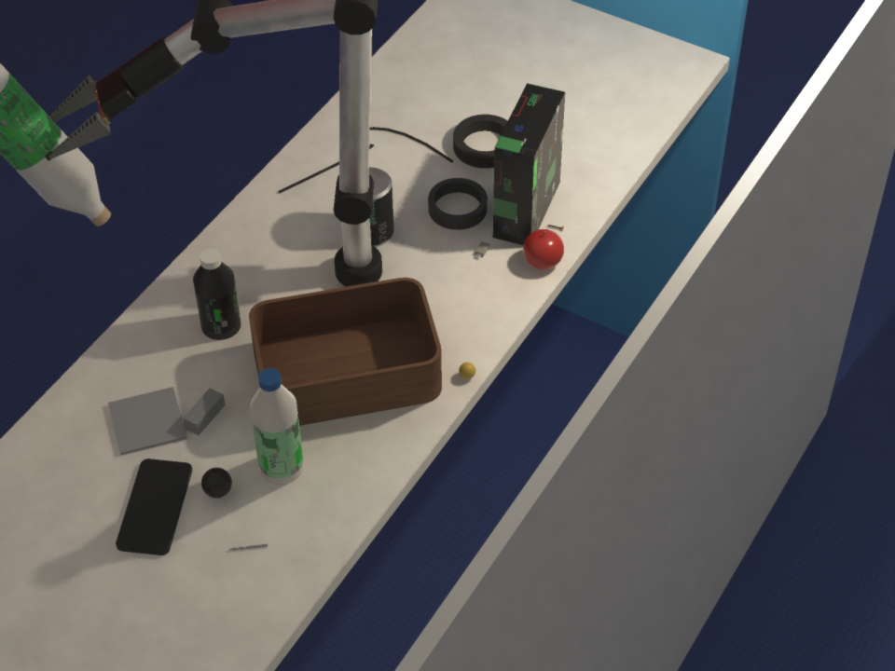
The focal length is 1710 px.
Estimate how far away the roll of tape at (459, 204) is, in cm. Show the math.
Physical size ~ 9.4 cm
Endpoints: (428, 204), (487, 204)
Apparent size = 487 - 428 = 59 px
Distance = focal length * physical size / apparent size = 1710 * 9.4 / 59 = 272.4 cm
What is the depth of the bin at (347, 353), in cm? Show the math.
Physical size ~ 19.6 cm
Endpoints: (336, 289), (358, 415)
Apparent size = sqrt((358 - 336)**2 + (415 - 289)**2) = 128 px
Distance = focal length * physical size / apparent size = 1710 * 19.6 / 128 = 261.8 cm
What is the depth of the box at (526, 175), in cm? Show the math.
Physical size ~ 25.0 cm
Endpoints: (522, 244), (532, 84)
Apparent size = sqrt((532 - 522)**2 + (244 - 84)**2) = 160 px
Distance = focal length * physical size / apparent size = 1710 * 25.0 / 160 = 267.2 cm
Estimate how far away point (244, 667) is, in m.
2.21
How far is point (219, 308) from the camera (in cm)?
252.8
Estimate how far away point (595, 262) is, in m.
3.57
